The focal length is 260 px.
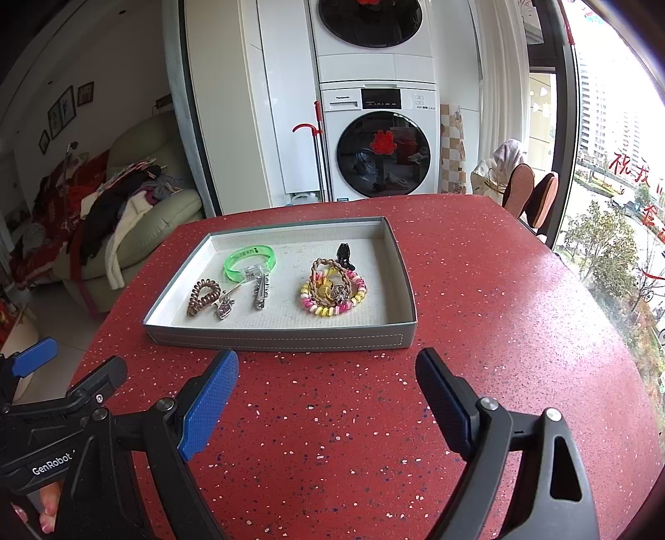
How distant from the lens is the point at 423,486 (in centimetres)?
12.6

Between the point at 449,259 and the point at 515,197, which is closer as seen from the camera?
the point at 449,259

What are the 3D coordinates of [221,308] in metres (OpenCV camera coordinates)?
(-0.121, 0.029, 0.280)

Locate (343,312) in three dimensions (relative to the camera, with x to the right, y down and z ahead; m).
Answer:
(0.019, 0.031, 0.265)

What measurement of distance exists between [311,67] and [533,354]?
4.488 feet

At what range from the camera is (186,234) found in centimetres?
50.3

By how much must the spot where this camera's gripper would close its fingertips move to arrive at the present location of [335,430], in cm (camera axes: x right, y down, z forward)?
(0.6, 7.6, 4.3)

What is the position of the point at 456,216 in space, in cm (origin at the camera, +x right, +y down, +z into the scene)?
(24.5, -12.5, 42.1)

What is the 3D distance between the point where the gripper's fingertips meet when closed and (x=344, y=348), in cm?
10.1

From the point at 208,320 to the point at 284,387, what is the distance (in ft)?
0.435

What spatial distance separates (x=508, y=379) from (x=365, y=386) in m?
0.134

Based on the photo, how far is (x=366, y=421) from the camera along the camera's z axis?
175 mm

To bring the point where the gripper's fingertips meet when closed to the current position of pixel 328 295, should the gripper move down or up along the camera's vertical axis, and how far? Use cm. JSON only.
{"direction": "up", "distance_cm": 2.3}

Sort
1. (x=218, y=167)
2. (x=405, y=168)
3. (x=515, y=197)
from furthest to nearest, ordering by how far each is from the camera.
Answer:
(x=405, y=168) → (x=218, y=167) → (x=515, y=197)

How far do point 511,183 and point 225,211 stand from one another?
4.072ft

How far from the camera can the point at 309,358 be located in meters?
0.229

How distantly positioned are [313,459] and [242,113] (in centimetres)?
110.9

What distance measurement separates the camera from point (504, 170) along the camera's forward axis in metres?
0.773

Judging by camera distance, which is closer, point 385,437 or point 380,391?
point 385,437

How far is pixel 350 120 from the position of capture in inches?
41.88

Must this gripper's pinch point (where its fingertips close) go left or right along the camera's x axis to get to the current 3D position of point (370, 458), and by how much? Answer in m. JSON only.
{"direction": "right", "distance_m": 0.031}

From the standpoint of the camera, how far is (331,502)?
127mm

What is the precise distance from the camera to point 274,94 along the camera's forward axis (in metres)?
1.013

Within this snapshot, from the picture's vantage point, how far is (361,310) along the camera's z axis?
0.873 feet

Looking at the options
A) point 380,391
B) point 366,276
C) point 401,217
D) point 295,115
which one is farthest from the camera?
point 295,115

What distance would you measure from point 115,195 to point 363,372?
4.251 feet

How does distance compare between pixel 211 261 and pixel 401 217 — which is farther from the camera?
pixel 401 217
